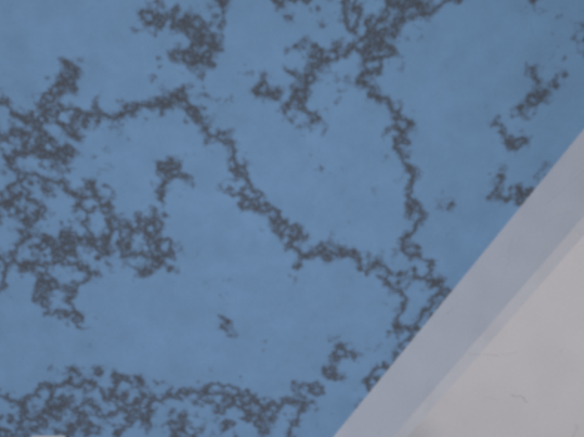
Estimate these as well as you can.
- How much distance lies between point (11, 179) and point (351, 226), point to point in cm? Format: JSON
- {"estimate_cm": 72.1}
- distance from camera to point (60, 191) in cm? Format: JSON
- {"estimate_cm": 106.2}
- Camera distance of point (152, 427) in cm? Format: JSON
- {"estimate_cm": 124.0}
